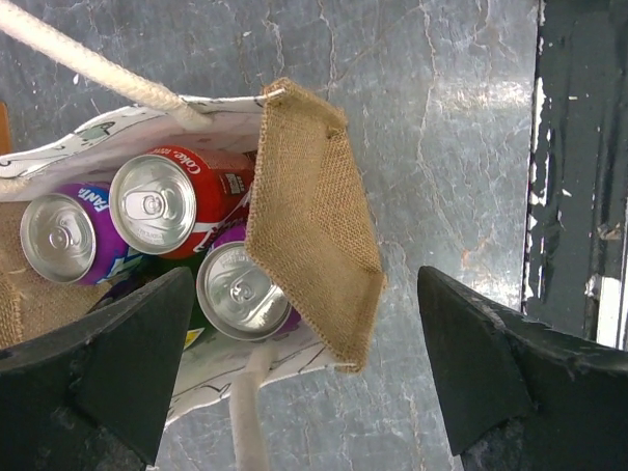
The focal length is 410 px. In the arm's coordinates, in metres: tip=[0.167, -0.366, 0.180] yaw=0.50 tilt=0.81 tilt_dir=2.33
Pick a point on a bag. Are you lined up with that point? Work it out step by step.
Bag: at (310, 237)
Going straight down, the gripper lands at: (356, 228)
Offset right in the image ≈ -0.014 m
Offset up in the image ≈ 0.004 m
Image right, in the arm's axes = (cos(yaw), sin(yaw)) = (cos(0.50), sin(0.50)) = (0.878, 0.479)
Image up, in the arm's axes = (-sin(yaw), cos(yaw)) = (-0.479, 0.878)
Move = offset right × image right + offset up × image up = -0.014 × (0.878, 0.479) + 0.004 × (-0.479, 0.878) = (-0.014, -0.003) m
New position = tip + move = (0.167, -0.366) + (-0.014, -0.003) = (0.153, -0.369) m
Distance to move = √((-0.014)² + (-0.003)²) = 0.014 m
Lined up (within 0.02 m)? 0.014 < 0.02, so yes
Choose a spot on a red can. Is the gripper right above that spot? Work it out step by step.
Red can: at (174, 195)
Going straight down, the gripper lands at: (356, 228)
Offset right in the image ≈ -0.084 m
Offset up in the image ≈ 0.026 m
Image right, in the arm's axes = (cos(yaw), sin(yaw)) = (cos(0.50), sin(0.50)) = (0.878, 0.479)
Image up, in the arm's axes = (-sin(yaw), cos(yaw)) = (-0.479, 0.878)
Move = offset right × image right + offset up × image up = -0.084 × (0.878, 0.479) + 0.026 × (-0.479, 0.878) = (-0.086, -0.017) m
New position = tip + move = (0.167, -0.366) + (-0.086, -0.017) = (0.081, -0.383) m
Distance to move = √((-0.086)² + (-0.017)²) = 0.088 m
Lined up (within 0.02 m)? 0.088 ≥ 0.02, so no
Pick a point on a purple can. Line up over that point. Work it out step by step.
Purple can: at (71, 240)
Going straight down, the gripper lands at: (356, 228)
Offset right in the image ≈ -0.153 m
Offset up in the image ≈ 0.000 m
Image right, in the arm's axes = (cos(yaw), sin(yaw)) = (cos(0.50), sin(0.50)) = (0.878, 0.479)
Image up, in the arm's axes = (-sin(yaw), cos(yaw)) = (-0.479, 0.878)
Move = offset right × image right + offset up × image up = -0.153 × (0.878, 0.479) + 0.000 × (-0.479, 0.878) = (-0.134, -0.073) m
New position = tip + move = (0.167, -0.366) + (-0.134, -0.073) = (0.033, -0.439) m
Distance to move = √((-0.134)² + (-0.073)²) = 0.153 m
Lined up before moving (within 0.02 m)? 0.153 ≥ 0.02, so no
